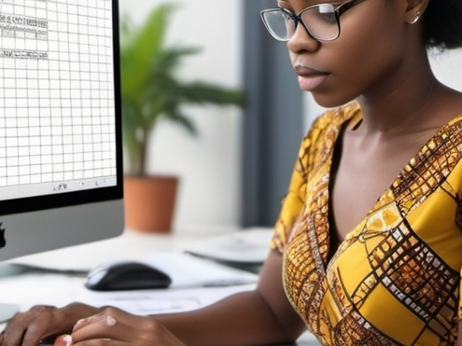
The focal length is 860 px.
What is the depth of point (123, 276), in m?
1.39
